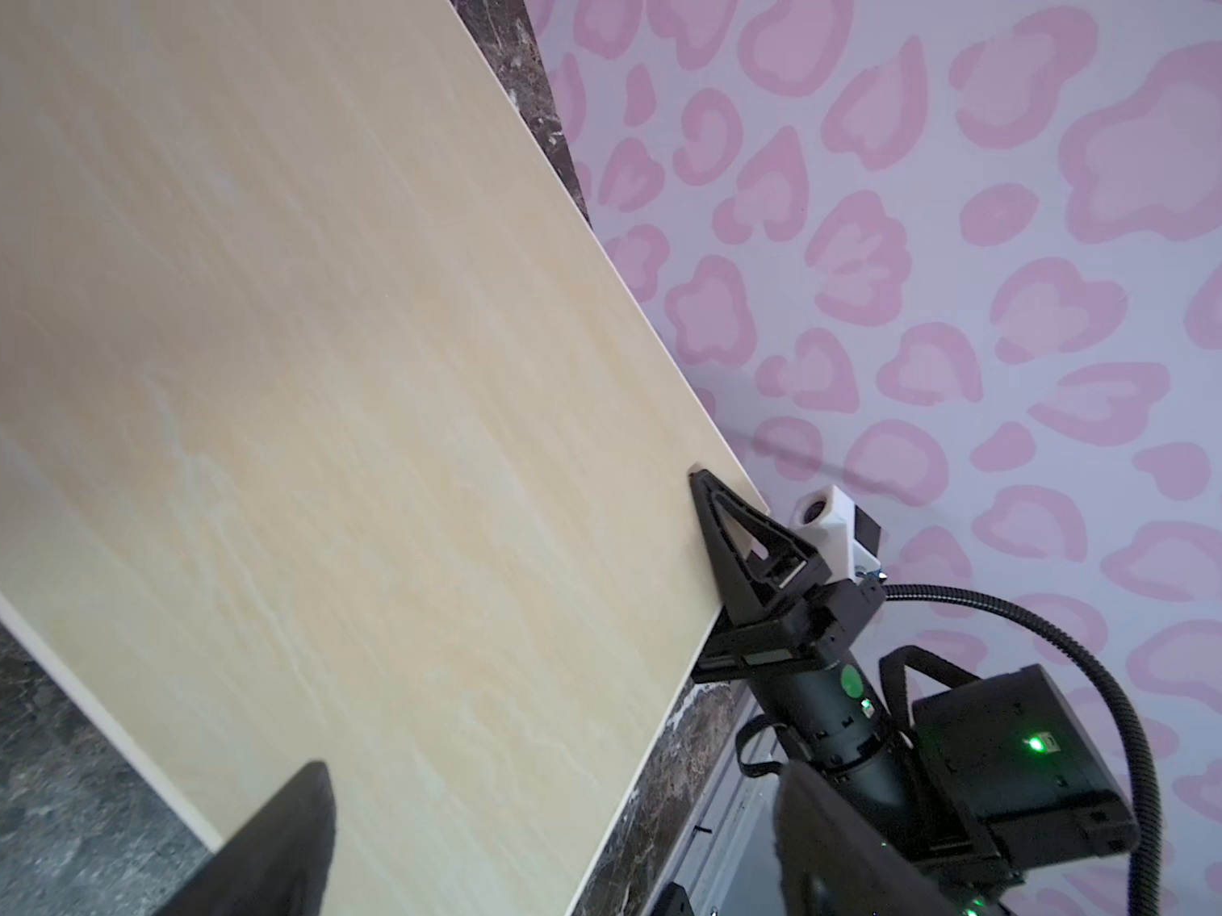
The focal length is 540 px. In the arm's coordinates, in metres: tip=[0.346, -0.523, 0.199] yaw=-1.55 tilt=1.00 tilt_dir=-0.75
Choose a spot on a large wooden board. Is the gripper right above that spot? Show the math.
Large wooden board: at (228, 345)
Spot straight below the gripper: (320, 712)
Error right in the picture ~ -0.028 m
Error up in the picture ~ 0.103 m
Picture right, in the arm's axes = (cos(yaw), sin(yaw)) = (cos(-1.55), sin(-1.55)) = (0.021, -1.000)
Picture up, in the arm's axes = (-sin(yaw), cos(yaw)) = (1.000, 0.021)
Move = error right * picture right + error up * picture up = -0.028 * (0.021, -1.000) + 0.103 * (1.000, 0.021) = (0.102, 0.030) m
Target = tip + move = (0.346, -0.523) + (0.102, 0.030) = (0.448, -0.493) m
Distance to move = sqrt(0.102**2 + 0.030**2) = 0.106 m
Lined up (within 0.02 m)? 0.106 >= 0.02, so no
